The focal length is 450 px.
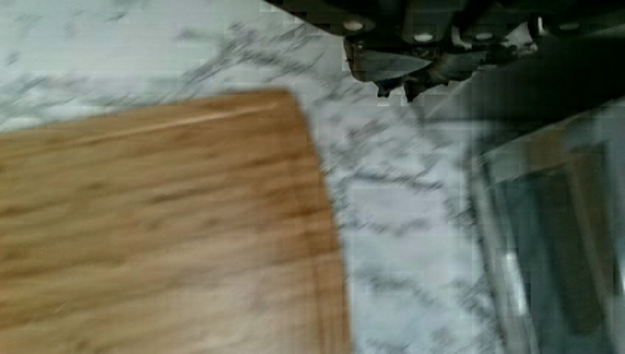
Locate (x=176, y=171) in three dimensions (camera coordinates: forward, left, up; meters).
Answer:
(0.400, 0.126, 0.000)

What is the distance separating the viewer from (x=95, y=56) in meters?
0.430

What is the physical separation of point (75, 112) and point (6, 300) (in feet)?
0.554

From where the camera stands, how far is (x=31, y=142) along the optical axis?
393 millimetres

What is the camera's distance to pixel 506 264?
393 millimetres

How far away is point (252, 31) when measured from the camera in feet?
1.474

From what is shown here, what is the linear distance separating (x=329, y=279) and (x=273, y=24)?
9.95 inches

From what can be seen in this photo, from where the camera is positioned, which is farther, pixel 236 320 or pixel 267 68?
pixel 267 68

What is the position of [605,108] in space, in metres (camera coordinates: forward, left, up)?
(0.227, -0.142, 0.032)

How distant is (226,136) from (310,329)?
0.184 metres

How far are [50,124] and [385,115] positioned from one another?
0.996ft

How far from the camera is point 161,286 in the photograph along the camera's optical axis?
381 mm

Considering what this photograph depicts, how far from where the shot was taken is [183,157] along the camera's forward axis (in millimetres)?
403

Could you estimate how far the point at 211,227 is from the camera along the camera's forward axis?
0.394m

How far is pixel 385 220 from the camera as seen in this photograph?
430 mm

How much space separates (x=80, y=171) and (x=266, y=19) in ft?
0.731

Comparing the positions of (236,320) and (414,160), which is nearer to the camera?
(236,320)

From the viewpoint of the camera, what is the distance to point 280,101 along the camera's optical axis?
0.422m

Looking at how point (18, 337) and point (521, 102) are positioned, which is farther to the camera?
point (521, 102)

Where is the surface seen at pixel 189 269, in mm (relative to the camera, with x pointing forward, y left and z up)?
(386, 110, -82)

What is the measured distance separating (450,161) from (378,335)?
179mm
